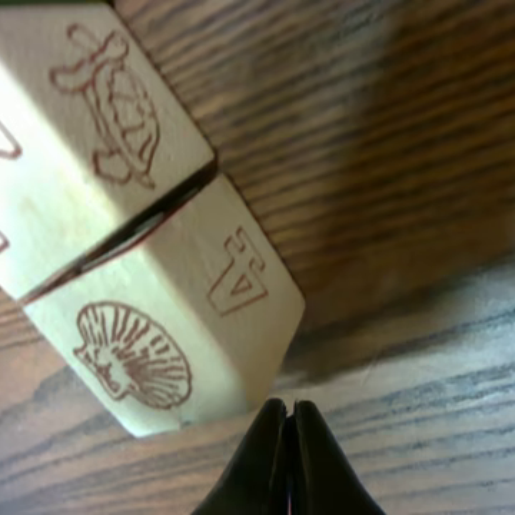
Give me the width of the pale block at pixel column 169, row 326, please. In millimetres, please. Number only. 39
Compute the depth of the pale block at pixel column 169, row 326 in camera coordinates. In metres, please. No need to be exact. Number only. 0.07
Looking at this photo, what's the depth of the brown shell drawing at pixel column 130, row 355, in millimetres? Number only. 71
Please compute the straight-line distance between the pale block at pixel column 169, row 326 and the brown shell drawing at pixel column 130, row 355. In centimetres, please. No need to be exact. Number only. 1
